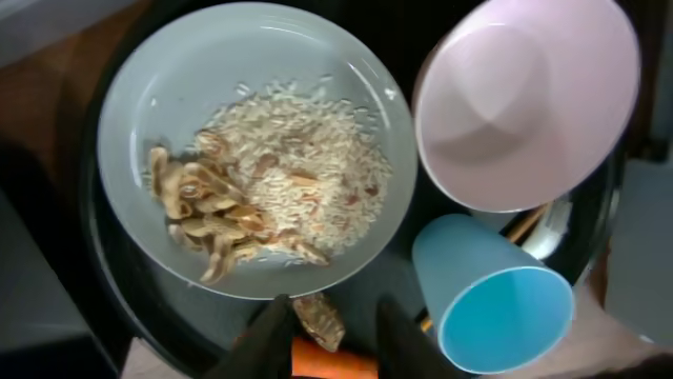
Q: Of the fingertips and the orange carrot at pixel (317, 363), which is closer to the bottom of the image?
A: the orange carrot at pixel (317, 363)
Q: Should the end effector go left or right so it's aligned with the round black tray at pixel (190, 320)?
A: left
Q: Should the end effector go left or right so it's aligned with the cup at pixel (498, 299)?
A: right
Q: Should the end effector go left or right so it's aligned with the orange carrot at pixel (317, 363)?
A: left
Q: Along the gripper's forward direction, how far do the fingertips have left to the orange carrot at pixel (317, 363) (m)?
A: 0.112m
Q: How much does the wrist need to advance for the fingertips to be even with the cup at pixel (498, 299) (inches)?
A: 4.1in
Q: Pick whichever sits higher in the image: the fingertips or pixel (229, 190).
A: pixel (229, 190)
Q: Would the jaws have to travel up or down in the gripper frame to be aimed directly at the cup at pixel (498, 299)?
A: down
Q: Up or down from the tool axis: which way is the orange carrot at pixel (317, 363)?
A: down
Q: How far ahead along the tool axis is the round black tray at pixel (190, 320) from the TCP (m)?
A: 0.125m
